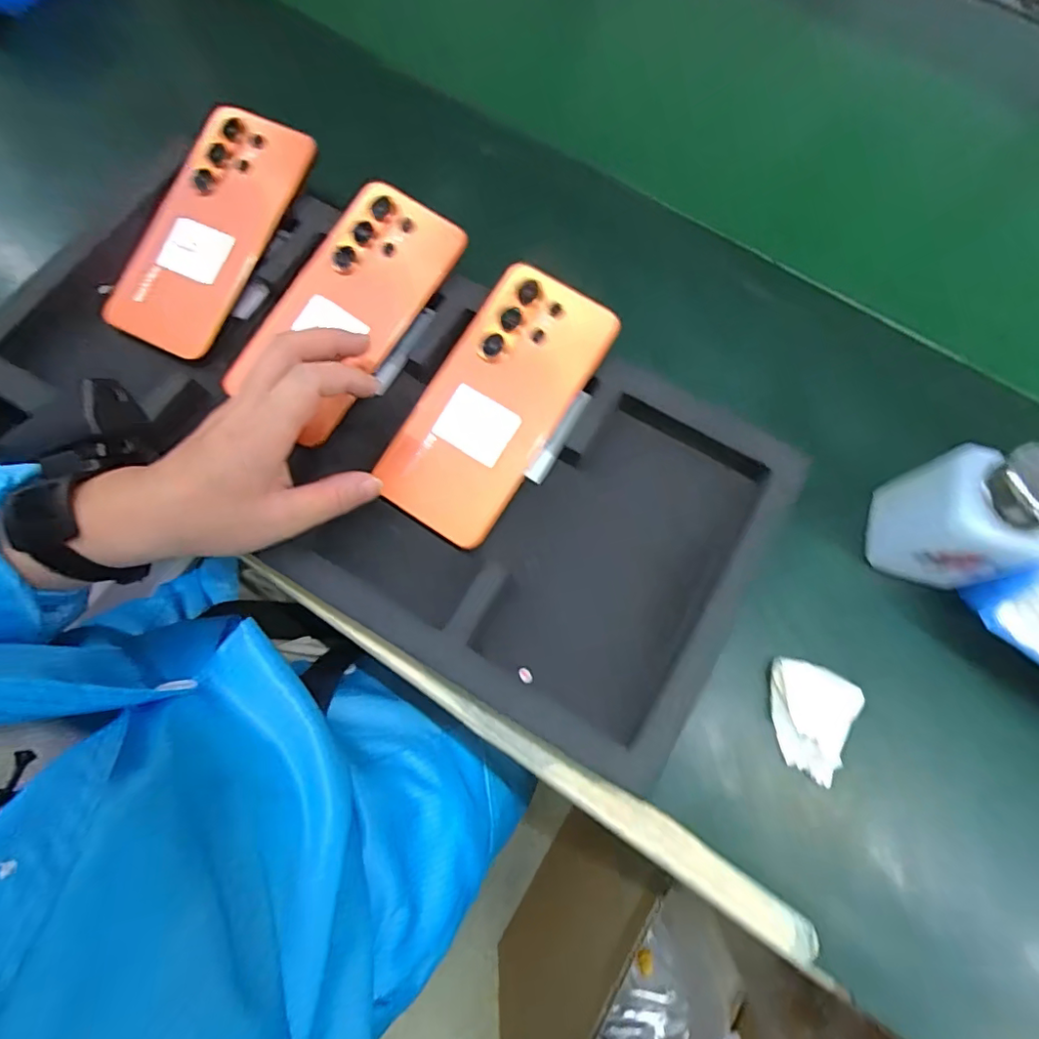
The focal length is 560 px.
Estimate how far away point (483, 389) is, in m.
0.330
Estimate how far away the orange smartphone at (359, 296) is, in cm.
35.6
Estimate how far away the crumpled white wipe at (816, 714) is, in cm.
31.3
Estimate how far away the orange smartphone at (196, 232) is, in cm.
36.5
